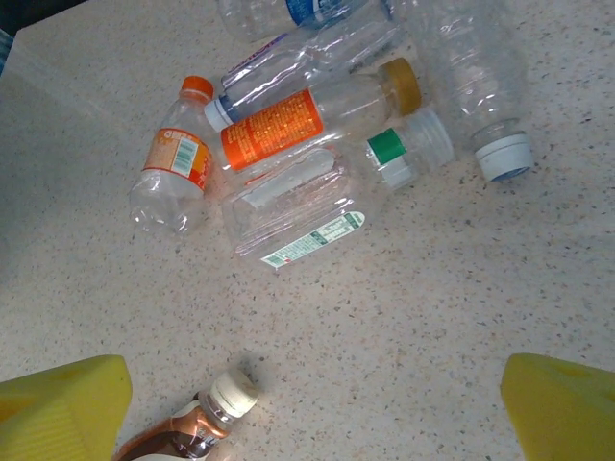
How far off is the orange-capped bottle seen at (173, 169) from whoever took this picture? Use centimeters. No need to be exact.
Somewhere near 31 cm.

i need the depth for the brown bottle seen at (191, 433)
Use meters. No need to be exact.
I'd estimate 0.25 m.

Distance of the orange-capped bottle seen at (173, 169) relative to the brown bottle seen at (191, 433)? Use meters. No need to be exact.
Around 0.20 m, point to point.

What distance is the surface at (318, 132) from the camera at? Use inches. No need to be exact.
Approximately 11 in.

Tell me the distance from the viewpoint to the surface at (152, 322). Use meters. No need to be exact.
Roughly 0.34 m.

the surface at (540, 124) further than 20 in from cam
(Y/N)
N

